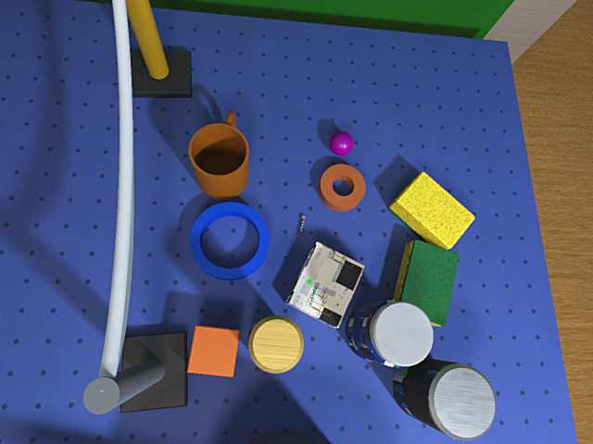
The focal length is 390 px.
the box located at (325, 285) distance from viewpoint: 19.5 inches
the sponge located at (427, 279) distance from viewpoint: 20.1 inches
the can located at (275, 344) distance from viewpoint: 14.5 inches
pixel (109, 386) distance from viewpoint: 11.4 inches
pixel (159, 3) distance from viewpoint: 26.9 inches
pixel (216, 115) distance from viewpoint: 22.4 inches
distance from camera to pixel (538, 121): 68.8 inches
